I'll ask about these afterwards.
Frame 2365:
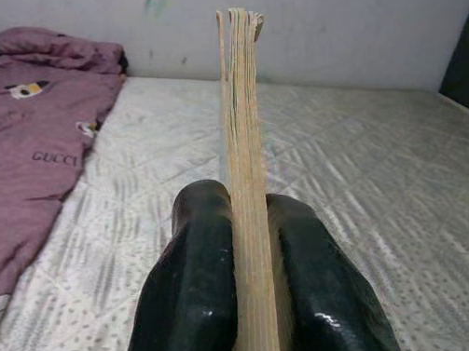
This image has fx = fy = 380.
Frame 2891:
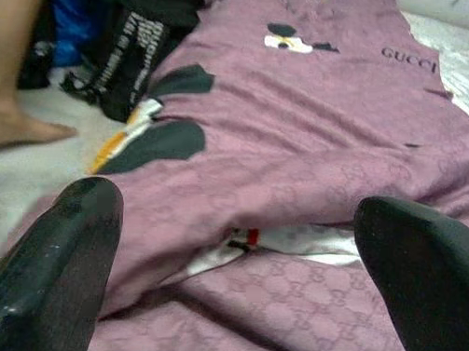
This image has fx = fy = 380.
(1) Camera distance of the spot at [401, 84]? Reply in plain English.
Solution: From the viewpoint of this photo, the spot at [401, 84] is 61.2 centimetres away.
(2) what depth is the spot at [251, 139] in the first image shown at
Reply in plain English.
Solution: Seen from the camera, the spot at [251, 139] in the first image shown lies at a depth of 10.2 centimetres.
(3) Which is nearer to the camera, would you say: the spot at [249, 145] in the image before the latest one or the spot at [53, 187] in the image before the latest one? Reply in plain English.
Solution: Depth-wise, of the spot at [249, 145] in the image before the latest one and the spot at [53, 187] in the image before the latest one, the nearer is the spot at [249, 145] in the image before the latest one.
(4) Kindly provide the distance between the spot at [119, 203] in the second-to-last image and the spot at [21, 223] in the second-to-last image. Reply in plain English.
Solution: The segment joining the spot at [119, 203] in the second-to-last image and the spot at [21, 223] in the second-to-last image has a length of 17.1 centimetres.
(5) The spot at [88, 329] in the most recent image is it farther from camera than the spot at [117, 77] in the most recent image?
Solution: no
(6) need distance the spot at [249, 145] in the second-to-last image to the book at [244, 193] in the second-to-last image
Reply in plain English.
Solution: Between the spot at [249, 145] in the second-to-last image and the book at [244, 193] in the second-to-last image, the distance is 1.6 centimetres.
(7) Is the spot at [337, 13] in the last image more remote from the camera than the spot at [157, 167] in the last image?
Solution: yes
